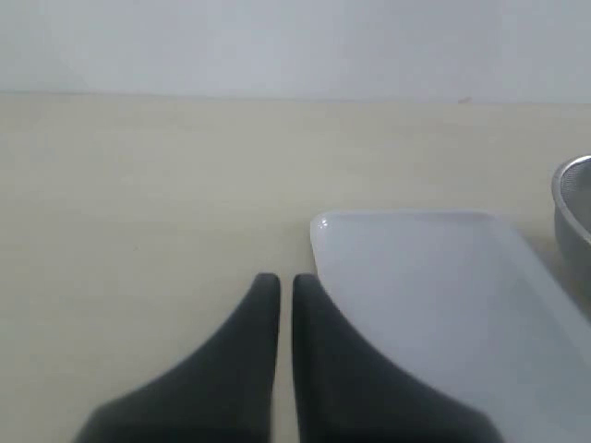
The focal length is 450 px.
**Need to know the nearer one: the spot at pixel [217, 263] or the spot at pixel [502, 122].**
spot at pixel [217, 263]

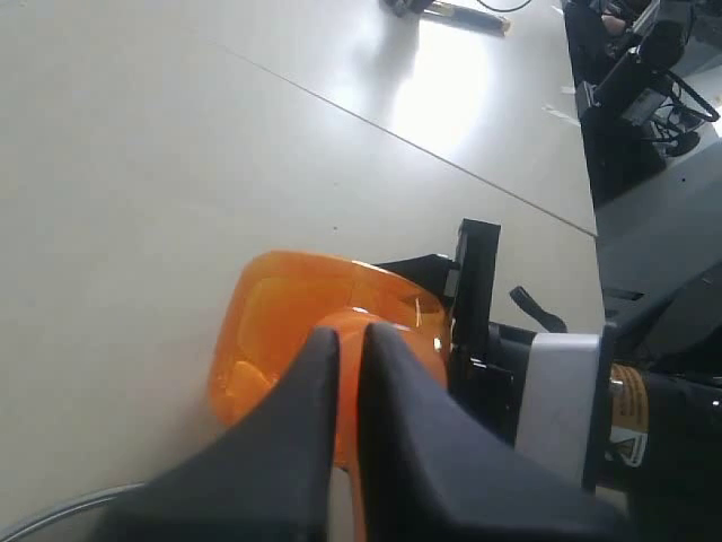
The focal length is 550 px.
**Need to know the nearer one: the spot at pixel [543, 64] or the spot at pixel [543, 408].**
spot at pixel [543, 408]

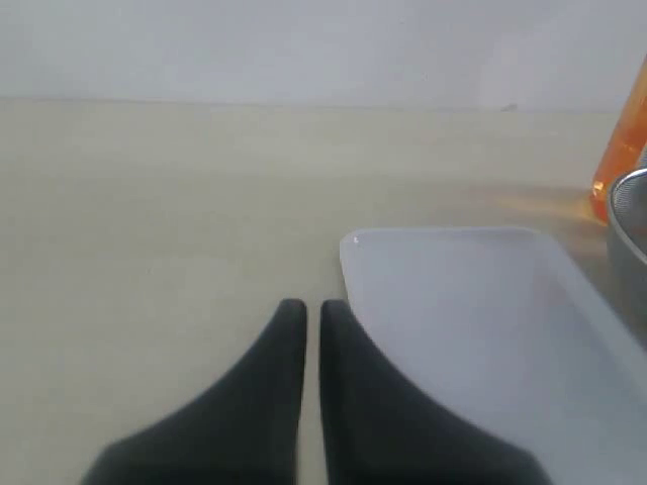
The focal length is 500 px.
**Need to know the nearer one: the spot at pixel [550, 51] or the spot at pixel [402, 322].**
spot at pixel [402, 322]

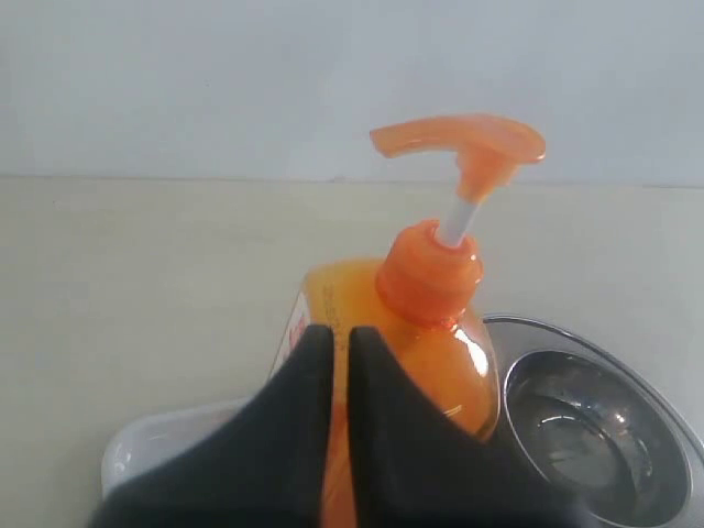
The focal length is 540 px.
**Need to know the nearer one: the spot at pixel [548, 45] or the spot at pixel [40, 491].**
spot at pixel [40, 491]

